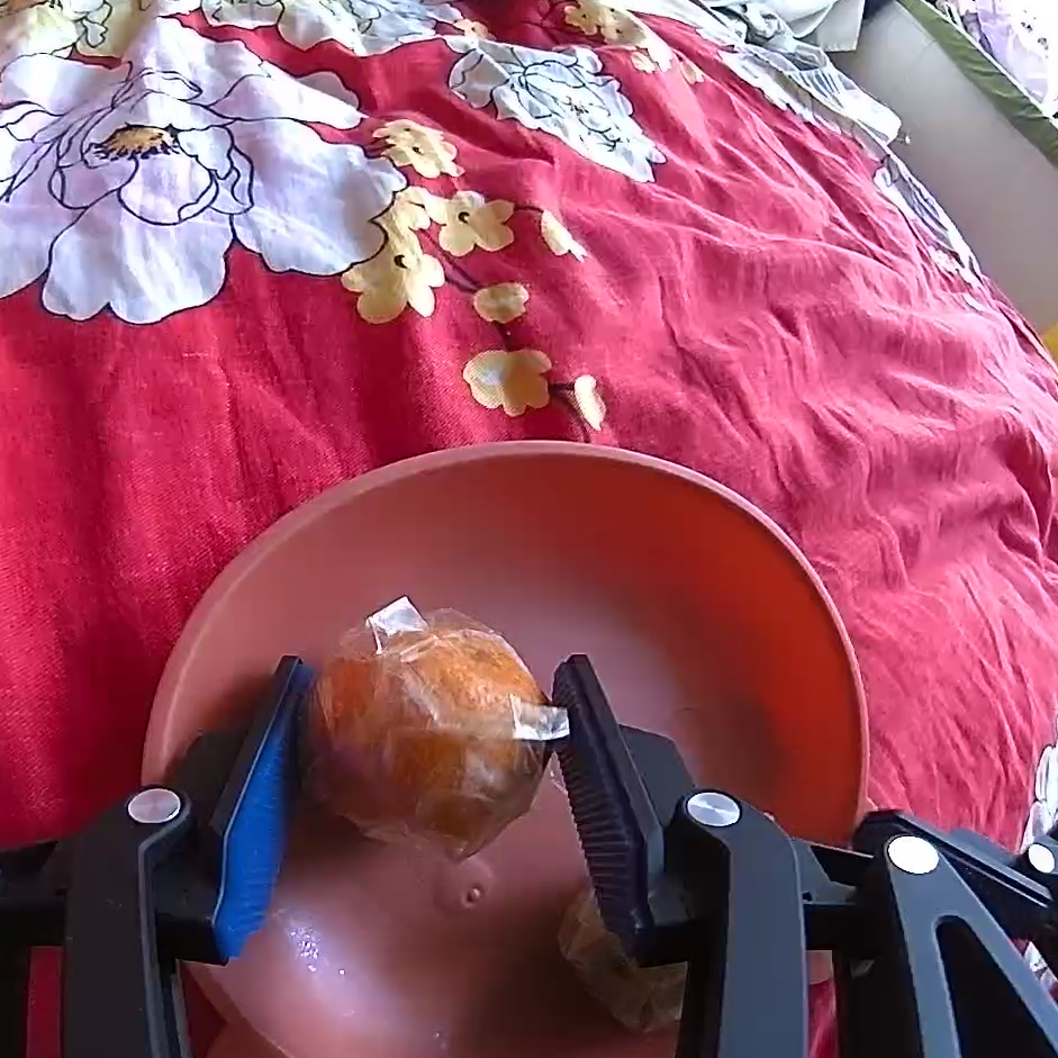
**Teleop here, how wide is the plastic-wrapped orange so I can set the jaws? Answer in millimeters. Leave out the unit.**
38

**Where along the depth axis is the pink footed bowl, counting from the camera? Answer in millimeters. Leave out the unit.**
151

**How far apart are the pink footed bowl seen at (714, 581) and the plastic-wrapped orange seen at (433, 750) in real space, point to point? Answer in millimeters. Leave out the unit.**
88

